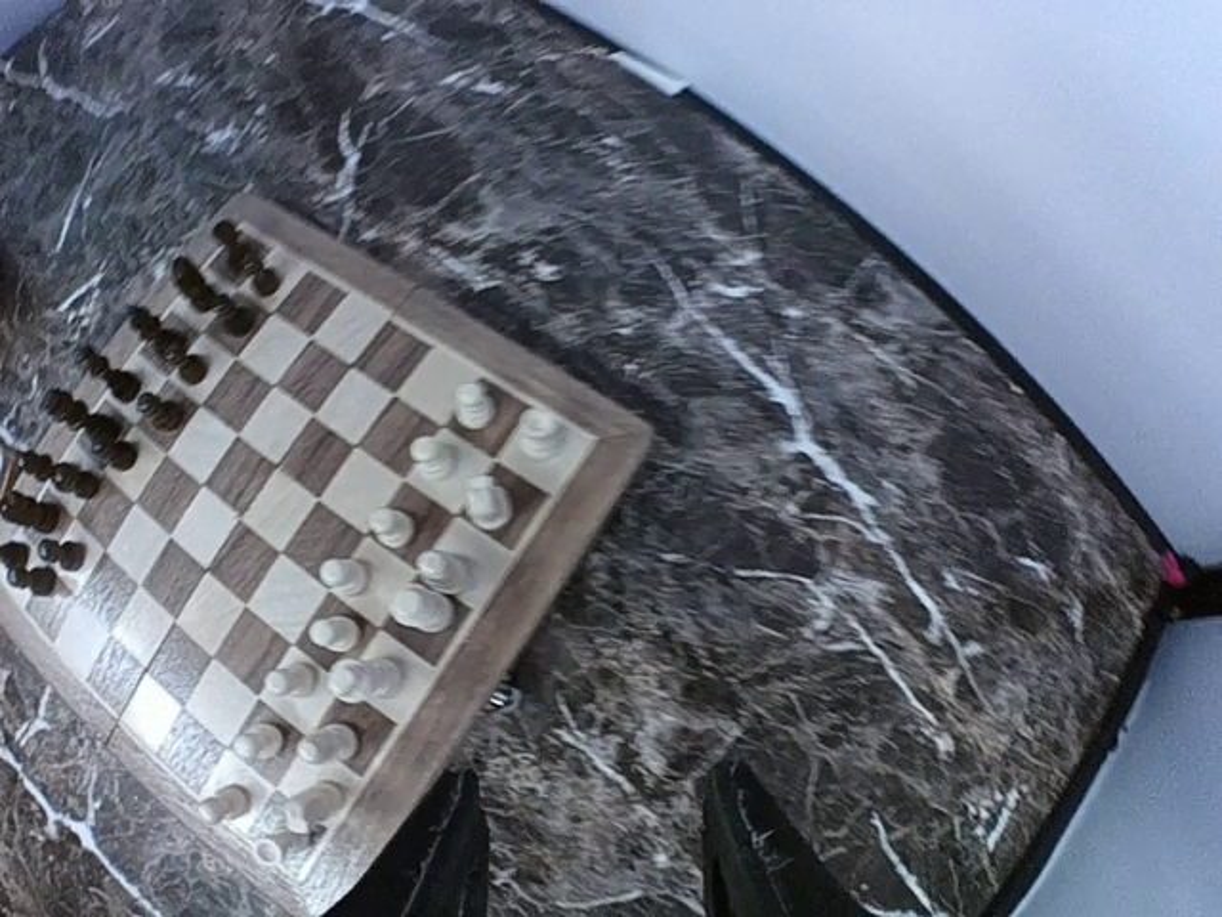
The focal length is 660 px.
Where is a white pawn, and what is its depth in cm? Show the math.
Location: (422, 610)
Edges: (391, 600), (452, 618)
Size in pixels = sqrt((452 - 391)^2 + (618 - 600)^2) = 64 px
Actual size: about 2.7 cm
Depth = focal length * actual size / size in pixels = 660 * 2.7 / 64 = 27.8 cm
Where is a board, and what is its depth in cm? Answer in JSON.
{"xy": [197, 597], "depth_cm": 26.8}
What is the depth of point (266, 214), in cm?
32.7
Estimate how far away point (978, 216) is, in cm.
34.0
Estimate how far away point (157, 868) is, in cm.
24.8
